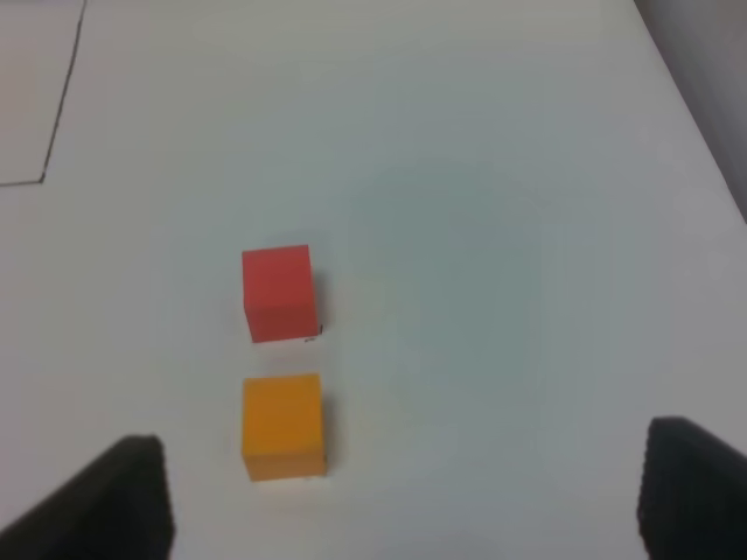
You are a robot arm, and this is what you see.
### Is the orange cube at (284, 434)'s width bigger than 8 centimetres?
no

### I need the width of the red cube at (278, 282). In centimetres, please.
3.8

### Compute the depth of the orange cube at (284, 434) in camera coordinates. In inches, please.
13.8

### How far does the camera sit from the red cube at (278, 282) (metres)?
0.399

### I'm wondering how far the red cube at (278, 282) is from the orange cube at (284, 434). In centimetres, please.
9.1

